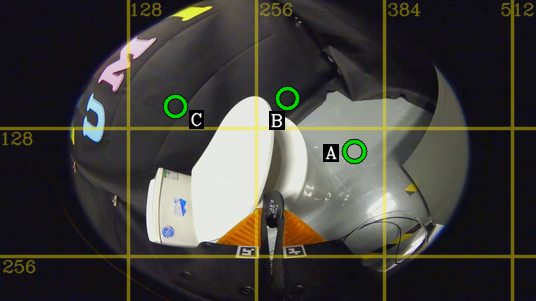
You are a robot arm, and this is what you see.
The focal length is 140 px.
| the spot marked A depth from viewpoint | 479 millimeters |
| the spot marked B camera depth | 671 millimeters |
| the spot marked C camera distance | 469 millimeters |
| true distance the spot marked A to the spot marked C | 801 millimeters |
